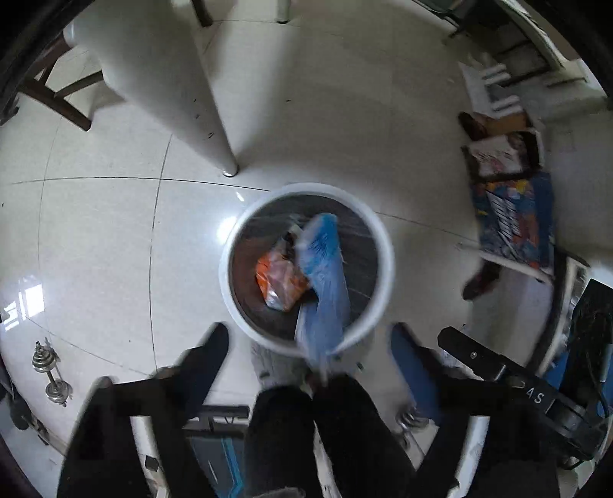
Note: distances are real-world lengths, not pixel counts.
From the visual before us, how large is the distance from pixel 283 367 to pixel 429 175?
682mm

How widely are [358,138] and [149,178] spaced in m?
0.572

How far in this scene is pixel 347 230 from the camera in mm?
408

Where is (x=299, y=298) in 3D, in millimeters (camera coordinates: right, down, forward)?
(-18, 76, 453)

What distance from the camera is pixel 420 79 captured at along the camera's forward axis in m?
0.559

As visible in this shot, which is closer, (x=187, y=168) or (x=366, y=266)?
(x=366, y=266)

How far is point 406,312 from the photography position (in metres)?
0.671

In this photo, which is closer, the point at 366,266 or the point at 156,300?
the point at 366,266

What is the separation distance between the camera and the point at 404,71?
54.6cm

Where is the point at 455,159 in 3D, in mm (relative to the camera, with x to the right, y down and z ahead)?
(495, -340, 624)

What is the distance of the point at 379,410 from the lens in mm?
732

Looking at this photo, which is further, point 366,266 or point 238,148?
point 238,148

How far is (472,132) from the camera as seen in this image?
0.594 meters

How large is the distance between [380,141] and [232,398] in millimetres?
882

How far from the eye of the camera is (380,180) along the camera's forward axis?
0.591 m

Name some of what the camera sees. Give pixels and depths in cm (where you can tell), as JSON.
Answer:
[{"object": "blue snack wrapper", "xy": [322, 276]}, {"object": "orange wrapper", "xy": [281, 281], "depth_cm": 43.6}, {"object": "blue printed bag", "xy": [511, 222]}, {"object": "round white trash bin", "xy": [382, 245], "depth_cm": 33.1}]

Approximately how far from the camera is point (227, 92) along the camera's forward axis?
0.483 metres

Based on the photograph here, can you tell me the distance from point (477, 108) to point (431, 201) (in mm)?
504
